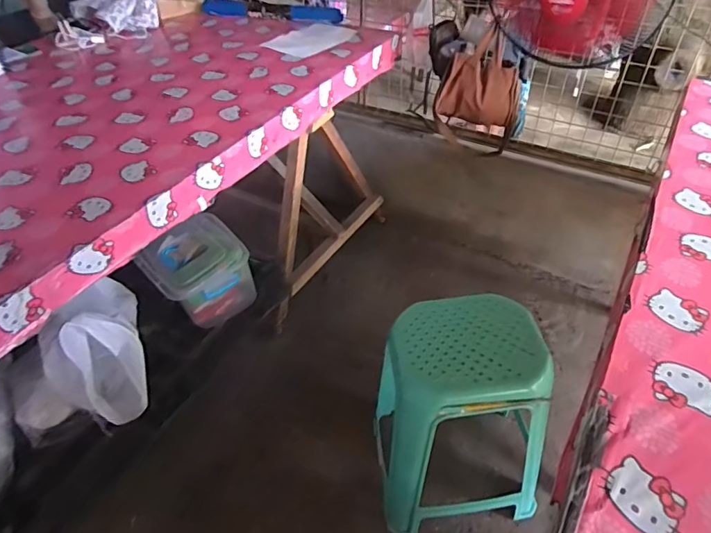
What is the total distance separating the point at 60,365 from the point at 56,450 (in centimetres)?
22.6

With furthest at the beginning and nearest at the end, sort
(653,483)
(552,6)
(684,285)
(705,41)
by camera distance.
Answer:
1. (705,41)
2. (552,6)
3. (684,285)
4. (653,483)

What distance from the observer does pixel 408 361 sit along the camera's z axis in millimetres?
986

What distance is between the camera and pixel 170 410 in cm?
137.6

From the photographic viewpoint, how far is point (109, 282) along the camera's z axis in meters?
1.499

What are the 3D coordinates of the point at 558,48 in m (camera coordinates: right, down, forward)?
(0.653, -0.698, 1.473)

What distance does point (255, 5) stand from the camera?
1.978 meters

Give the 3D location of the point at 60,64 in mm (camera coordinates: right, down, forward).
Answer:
(-997, -683, 1642)

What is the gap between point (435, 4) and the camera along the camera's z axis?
1.587m

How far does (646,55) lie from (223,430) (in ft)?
5.911

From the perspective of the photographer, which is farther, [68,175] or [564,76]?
[564,76]

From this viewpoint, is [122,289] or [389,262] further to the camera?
[389,262]

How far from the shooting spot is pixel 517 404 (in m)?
0.960

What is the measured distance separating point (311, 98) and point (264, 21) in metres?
0.709

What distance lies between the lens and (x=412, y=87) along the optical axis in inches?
71.27

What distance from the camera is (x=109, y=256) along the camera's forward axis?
3.198ft

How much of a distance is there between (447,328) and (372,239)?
1.051m

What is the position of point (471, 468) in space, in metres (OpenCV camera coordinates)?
(0.352, 0.608, 1.398)

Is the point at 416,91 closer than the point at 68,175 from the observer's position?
No

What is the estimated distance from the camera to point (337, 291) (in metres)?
2.014

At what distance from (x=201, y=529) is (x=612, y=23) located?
1.990 m

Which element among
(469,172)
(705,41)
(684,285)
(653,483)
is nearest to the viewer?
(653,483)

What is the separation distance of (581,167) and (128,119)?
59.72 inches
